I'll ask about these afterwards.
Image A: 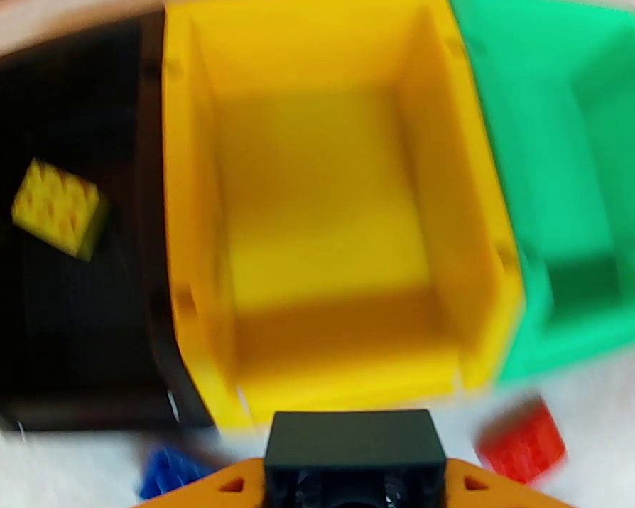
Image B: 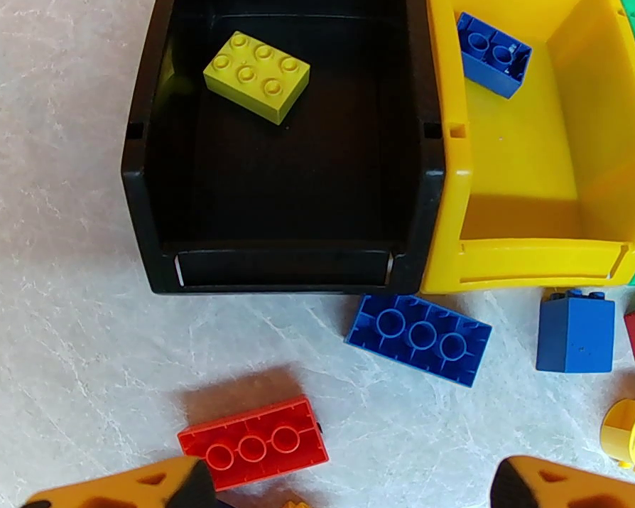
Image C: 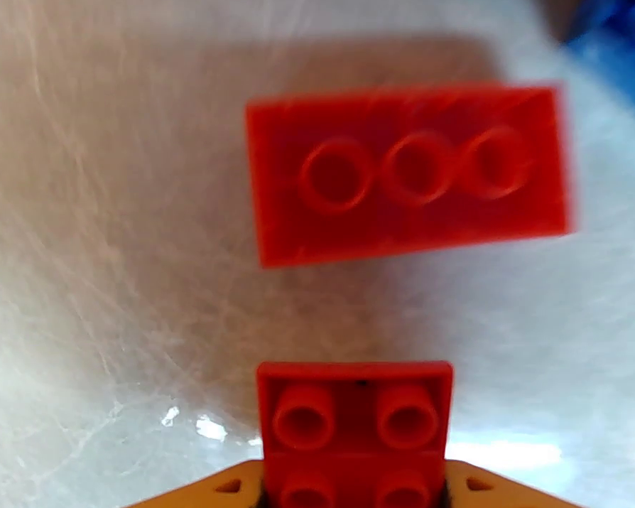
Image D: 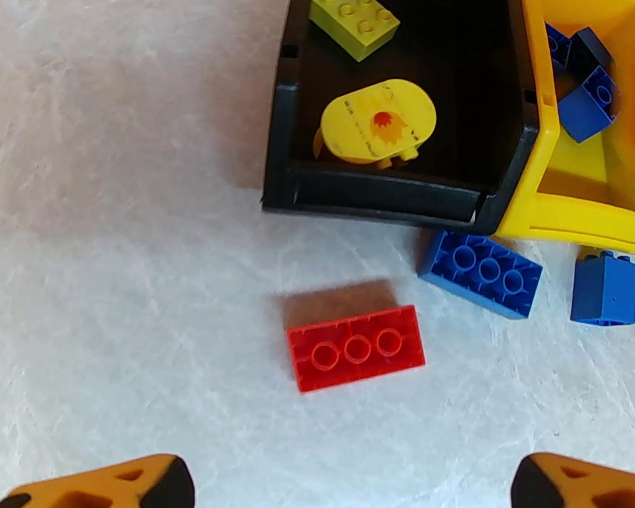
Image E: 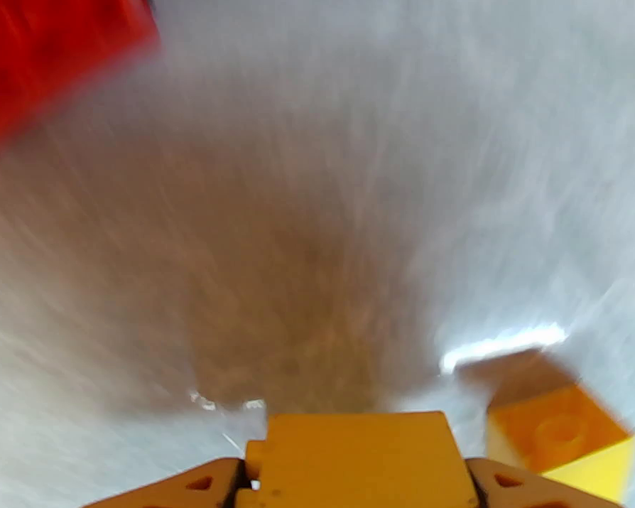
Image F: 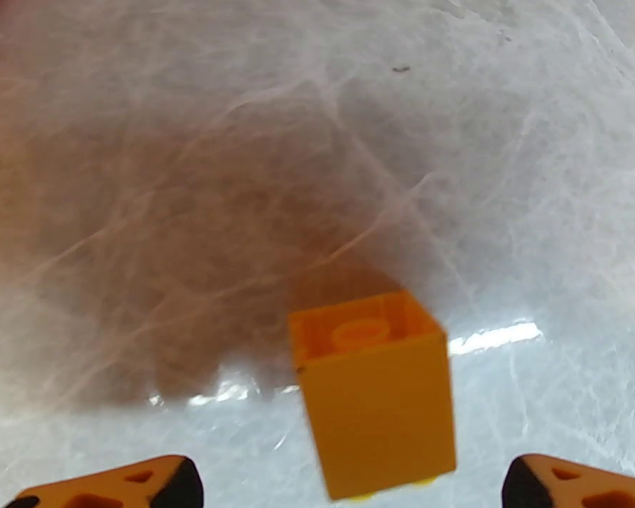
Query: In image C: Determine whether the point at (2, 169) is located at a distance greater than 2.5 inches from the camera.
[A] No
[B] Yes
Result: [B]
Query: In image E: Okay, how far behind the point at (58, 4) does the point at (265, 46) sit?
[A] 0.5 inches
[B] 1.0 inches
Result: [B]
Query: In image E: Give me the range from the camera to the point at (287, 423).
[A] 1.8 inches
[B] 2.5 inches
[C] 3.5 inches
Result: [C]
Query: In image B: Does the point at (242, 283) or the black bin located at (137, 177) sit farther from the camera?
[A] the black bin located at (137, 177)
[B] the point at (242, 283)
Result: [B]
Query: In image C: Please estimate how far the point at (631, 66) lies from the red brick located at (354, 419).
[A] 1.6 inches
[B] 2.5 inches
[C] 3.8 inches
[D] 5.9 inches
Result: [C]
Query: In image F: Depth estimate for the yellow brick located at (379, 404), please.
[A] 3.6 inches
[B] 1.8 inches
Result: [A]
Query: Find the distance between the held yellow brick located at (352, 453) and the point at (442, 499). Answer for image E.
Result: 0.8 inches
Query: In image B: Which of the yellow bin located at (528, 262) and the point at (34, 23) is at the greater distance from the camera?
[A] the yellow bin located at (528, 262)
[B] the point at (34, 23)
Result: [B]
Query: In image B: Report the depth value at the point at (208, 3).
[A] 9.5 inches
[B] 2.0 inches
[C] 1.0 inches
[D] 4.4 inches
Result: [A]
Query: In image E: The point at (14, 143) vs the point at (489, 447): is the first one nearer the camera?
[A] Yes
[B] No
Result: [A]
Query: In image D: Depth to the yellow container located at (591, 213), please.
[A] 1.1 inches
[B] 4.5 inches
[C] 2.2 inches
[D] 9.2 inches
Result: [D]
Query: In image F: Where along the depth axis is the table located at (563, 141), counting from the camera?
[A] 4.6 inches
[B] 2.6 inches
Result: [A]
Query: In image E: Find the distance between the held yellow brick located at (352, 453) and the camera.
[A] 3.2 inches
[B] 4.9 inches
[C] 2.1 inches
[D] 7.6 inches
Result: [A]
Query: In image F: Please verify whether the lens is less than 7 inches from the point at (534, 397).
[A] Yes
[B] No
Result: [A]
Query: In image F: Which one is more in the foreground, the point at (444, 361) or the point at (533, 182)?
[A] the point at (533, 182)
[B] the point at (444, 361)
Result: [B]
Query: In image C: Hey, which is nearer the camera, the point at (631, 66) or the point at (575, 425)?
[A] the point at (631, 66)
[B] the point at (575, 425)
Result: [A]
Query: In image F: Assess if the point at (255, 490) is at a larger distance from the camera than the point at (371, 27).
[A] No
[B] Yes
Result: [B]
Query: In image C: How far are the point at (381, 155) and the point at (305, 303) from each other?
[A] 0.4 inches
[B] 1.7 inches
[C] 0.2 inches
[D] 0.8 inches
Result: [B]
